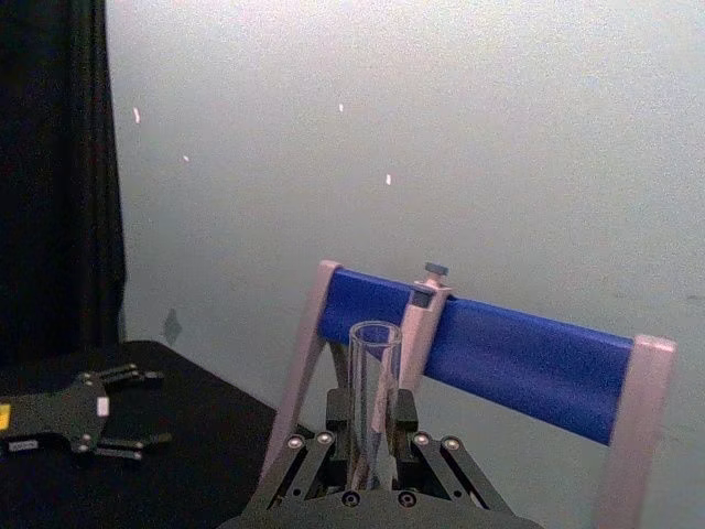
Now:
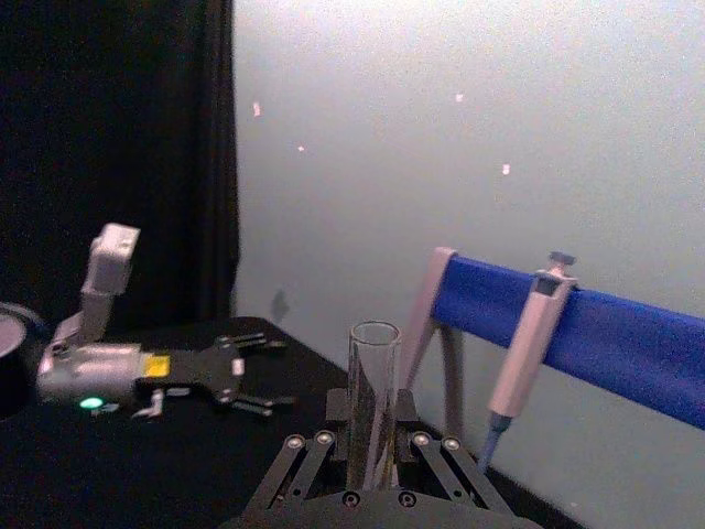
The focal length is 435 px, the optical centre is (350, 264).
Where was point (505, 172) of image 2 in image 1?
[387, 182]
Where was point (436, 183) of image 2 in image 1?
[323, 194]
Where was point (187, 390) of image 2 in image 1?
[34, 442]
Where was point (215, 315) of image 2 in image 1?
[99, 342]
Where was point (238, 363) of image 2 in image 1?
[103, 401]
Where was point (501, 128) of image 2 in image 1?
[381, 139]
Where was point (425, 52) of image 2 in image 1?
[306, 61]
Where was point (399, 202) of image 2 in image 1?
[288, 214]
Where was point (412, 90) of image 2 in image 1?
[295, 100]
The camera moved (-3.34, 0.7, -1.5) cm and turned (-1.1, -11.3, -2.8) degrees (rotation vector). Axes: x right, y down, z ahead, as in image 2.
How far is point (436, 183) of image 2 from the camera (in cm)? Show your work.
Match in image 1: (323, 194)
Lens distortion: small
With the camera's turn undone = (323, 194) rotated by (1.1, 11.3, 2.8) degrees = (413, 186)
Disparity in x = 413 - 436 = -23 px
Pixels from centre = 413 - 350 = 63 px
Depth = (focal length · move right - pixels from centre · move ahead) / disparity = (435 · (-3.34) - 63 · (-1.5)) / (-23) = (-1452.9 - (-94.5)) / (-23) = -1358.4 / (-23) = 59.1 cm
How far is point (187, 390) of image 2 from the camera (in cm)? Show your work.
Match in image 1: (34, 442)
Lens distortion: small
With the camera's turn undone = (34, 442) rotated by (1.1, 11.3, 2.8) degrees = (145, 401)
Disparity in x = 145 - 187 = -42 px
Pixels from centre = 145 - 350 = -205 px
Depth = (focal length · move right - pixels from centre · move ahead) / disparity = (435 · (-3.34) - (-205) · (-1.5)) / (-42) = (-1452.9 - 307.5) / (-42) = -1760.4 / (-42) = 41.9 cm
